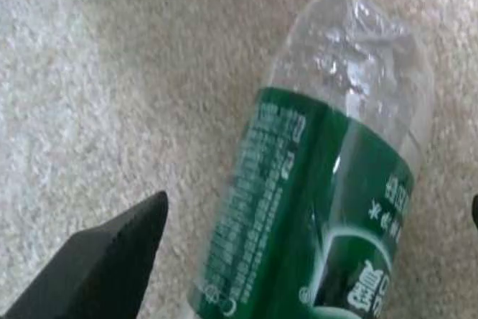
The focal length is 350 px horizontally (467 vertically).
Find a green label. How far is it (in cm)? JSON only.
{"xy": [293, 284], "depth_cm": 9.2}
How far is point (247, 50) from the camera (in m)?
0.169
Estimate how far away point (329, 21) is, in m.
0.103
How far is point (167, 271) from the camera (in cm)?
15.6
